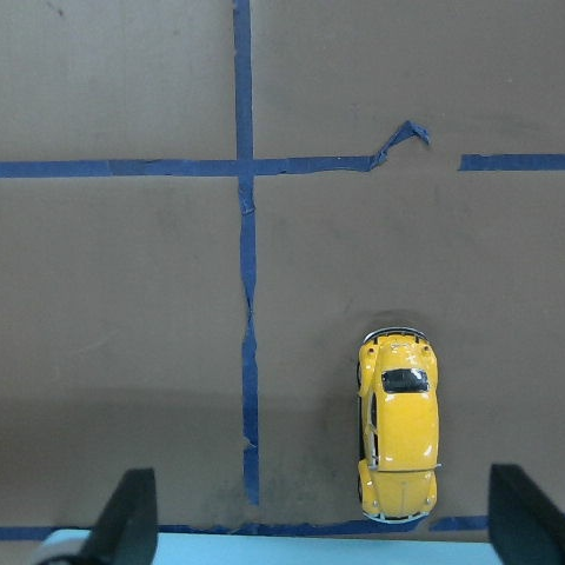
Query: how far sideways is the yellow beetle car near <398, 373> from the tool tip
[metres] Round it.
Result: 0.06 metres right.
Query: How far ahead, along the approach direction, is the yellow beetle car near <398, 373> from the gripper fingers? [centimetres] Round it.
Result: 16 centimetres.
